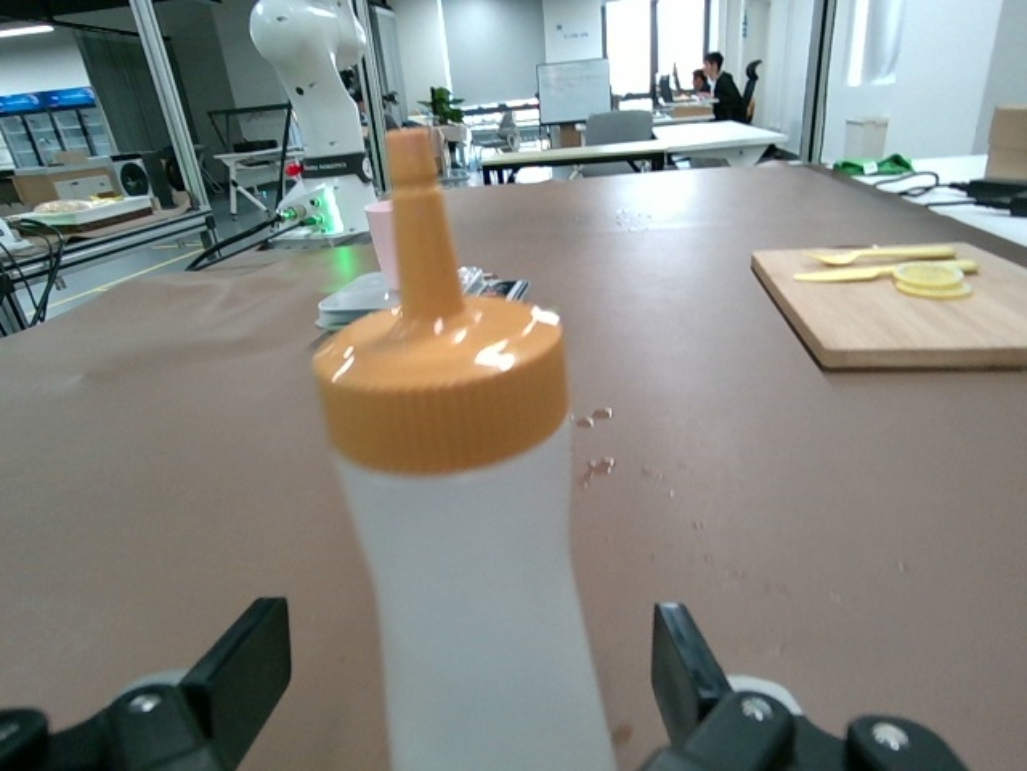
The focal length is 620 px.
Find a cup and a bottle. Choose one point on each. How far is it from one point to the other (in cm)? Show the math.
Cup: at (379, 236), depth ≈ 60.2 cm
Bottle: at (443, 386), depth ≈ 10.8 cm
Difference in the image plane ≈ 19.0 cm
Depth difference = 60.2 - 10.8 = 49.4 cm
Straight-line distance = sqrt(difference in the image plane^2 + depth difference^2) = sqrt(19.0^2 + 49.4^2) = 52.9 cm
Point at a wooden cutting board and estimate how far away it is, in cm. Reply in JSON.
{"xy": [857, 325], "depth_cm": 50.5}
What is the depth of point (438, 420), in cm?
11.0
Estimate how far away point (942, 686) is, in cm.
22.0
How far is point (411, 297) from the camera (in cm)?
12.0
